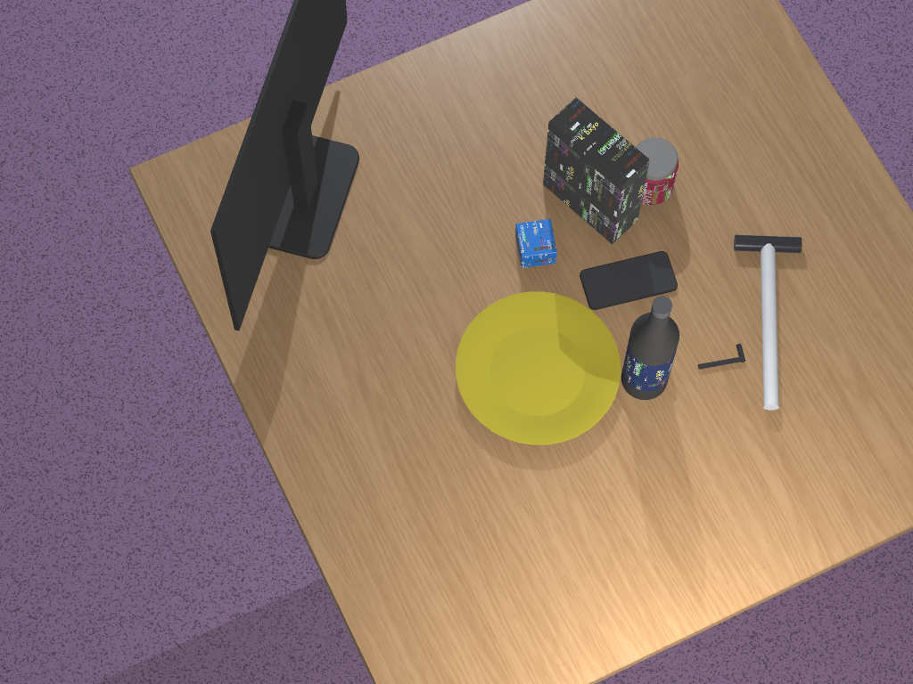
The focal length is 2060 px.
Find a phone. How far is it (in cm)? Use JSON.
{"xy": [628, 280], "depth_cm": 342.2}
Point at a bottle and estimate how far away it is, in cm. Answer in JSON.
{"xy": [651, 352], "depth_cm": 317.1}
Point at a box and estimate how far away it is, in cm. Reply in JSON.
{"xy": [536, 243], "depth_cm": 340.6}
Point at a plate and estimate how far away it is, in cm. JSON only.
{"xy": [538, 368], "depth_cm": 336.5}
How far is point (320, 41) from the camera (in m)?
3.34
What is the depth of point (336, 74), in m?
4.42
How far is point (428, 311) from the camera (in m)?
3.41
